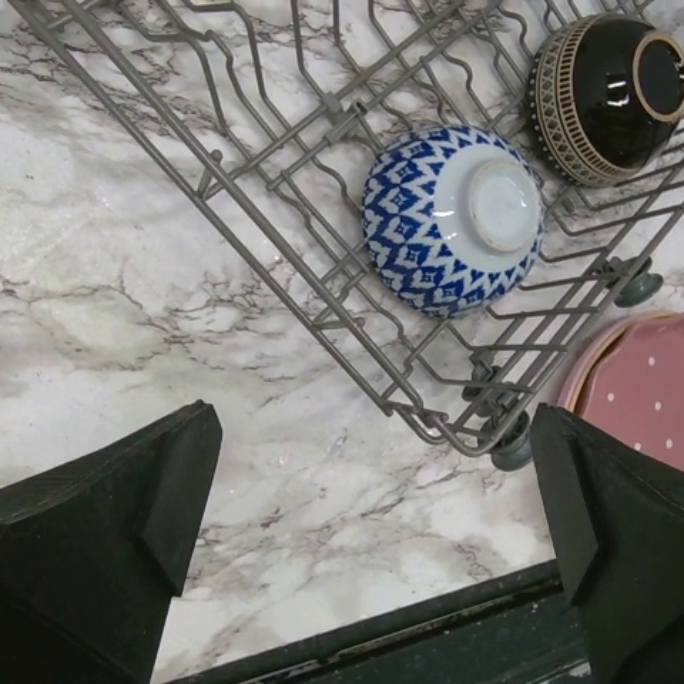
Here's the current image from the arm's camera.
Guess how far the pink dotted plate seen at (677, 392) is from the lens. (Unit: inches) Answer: 16
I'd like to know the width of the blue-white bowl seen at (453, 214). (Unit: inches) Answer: 4
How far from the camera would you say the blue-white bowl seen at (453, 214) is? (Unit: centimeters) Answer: 29
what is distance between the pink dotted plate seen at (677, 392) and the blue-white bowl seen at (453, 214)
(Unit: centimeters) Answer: 24
